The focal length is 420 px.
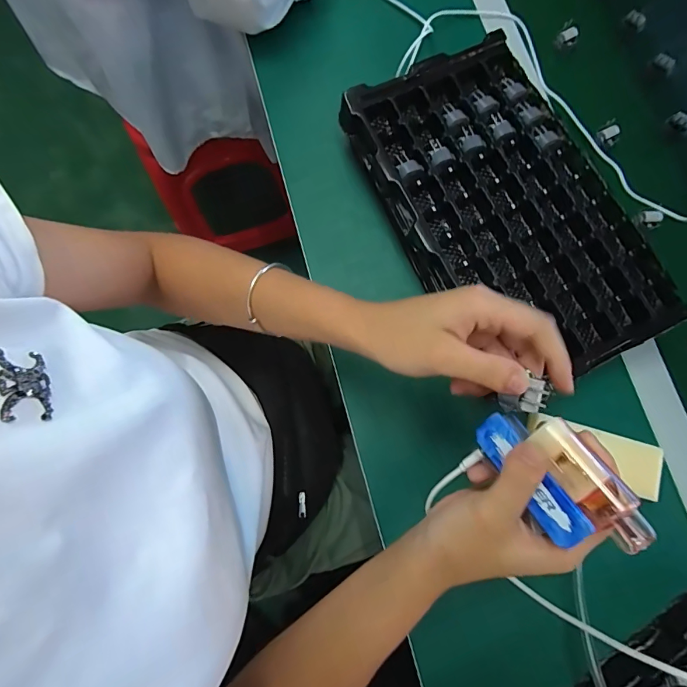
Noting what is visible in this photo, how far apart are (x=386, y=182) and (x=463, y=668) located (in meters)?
0.472

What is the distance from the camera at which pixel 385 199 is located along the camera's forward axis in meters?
0.428

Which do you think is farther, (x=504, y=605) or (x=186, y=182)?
(x=186, y=182)

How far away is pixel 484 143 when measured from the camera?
41.5cm

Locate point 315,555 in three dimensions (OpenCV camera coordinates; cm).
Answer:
(-3.3, 27.1, 54.9)

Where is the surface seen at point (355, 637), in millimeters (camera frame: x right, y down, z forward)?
(10, 208, 305)

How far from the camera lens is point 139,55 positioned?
0.565 meters

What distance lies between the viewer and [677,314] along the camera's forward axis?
365 millimetres

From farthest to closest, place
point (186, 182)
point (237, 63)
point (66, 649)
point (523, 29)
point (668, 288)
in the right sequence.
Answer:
point (186, 182) > point (237, 63) > point (523, 29) > point (668, 288) > point (66, 649)

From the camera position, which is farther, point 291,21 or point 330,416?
point 330,416

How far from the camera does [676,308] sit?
1.213 feet

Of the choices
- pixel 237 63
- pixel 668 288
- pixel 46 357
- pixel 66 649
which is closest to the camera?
pixel 66 649

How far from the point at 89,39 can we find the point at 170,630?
2.239 ft

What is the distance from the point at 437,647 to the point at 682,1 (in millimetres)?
1527

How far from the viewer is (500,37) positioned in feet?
1.391

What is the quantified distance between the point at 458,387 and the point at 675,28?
1.358 m

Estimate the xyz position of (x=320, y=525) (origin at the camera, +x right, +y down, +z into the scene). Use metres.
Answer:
(-0.027, 0.232, 0.547)

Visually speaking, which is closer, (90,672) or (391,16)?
(90,672)

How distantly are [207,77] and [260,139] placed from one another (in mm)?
130

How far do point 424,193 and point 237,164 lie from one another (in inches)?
23.01

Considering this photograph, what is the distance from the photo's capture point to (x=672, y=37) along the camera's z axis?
99.7 centimetres

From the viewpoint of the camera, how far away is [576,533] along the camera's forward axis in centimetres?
21.7

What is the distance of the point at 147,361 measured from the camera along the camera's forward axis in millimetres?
269
